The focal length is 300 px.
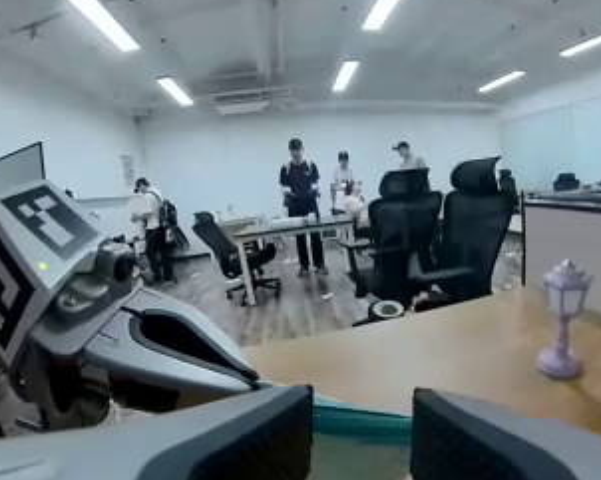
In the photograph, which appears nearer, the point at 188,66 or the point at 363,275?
the point at 363,275

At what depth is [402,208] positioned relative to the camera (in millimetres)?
1692

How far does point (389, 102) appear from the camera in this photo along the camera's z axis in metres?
5.48

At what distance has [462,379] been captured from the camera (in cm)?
42.7

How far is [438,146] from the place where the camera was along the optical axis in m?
5.60

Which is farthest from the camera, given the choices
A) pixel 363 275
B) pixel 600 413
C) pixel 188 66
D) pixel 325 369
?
pixel 188 66

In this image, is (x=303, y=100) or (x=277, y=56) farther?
(x=303, y=100)

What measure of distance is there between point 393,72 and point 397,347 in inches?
247.94

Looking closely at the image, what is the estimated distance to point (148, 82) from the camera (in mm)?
4798

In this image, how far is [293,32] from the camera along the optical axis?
160.75 inches

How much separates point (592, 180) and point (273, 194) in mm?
5945

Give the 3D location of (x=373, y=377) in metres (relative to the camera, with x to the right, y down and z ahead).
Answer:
(0.124, 0.250, 0.501)

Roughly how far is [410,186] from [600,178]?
4.83 m

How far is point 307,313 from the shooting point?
2793mm

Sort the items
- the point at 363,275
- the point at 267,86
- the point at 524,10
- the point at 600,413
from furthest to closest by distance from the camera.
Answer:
1. the point at 267,86
2. the point at 524,10
3. the point at 363,275
4. the point at 600,413

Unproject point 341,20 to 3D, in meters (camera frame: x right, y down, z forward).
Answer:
(0.466, -3.219, 3.846)

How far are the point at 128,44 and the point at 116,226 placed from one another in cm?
306.3

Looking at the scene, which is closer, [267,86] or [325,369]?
[325,369]

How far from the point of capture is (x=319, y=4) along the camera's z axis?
344.8cm

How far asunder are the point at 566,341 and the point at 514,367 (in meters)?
0.10

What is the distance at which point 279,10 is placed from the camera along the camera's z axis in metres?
3.35

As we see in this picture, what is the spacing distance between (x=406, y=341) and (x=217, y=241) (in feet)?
10.31

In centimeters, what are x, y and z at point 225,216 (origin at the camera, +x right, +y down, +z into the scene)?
(-145.1, -46.1, 589.5)
